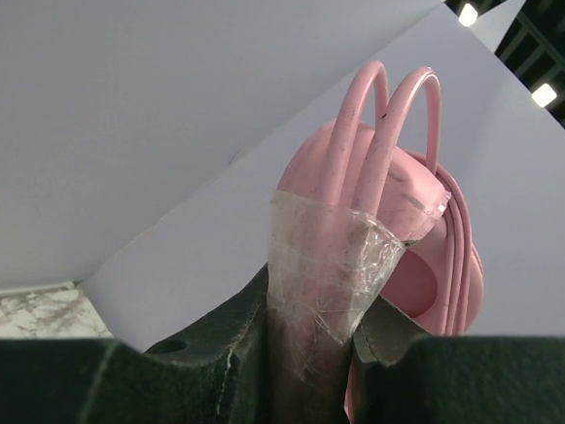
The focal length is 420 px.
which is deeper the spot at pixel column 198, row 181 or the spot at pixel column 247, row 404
spot at pixel column 198, row 181
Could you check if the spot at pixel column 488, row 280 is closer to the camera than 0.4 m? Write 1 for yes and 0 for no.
0
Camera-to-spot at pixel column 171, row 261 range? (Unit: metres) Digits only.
0.897
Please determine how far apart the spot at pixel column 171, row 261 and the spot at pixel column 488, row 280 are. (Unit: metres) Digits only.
0.627
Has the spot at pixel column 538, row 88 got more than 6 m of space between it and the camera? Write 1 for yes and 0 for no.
0
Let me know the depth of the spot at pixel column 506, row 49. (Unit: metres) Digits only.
2.597
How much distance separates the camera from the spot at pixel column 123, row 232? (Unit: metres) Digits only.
0.853
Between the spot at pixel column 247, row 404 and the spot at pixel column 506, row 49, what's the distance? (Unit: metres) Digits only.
3.120
